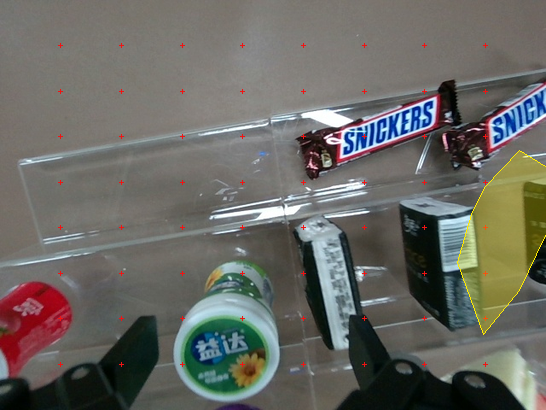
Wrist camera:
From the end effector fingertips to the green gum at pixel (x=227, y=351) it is 1.2 inches.
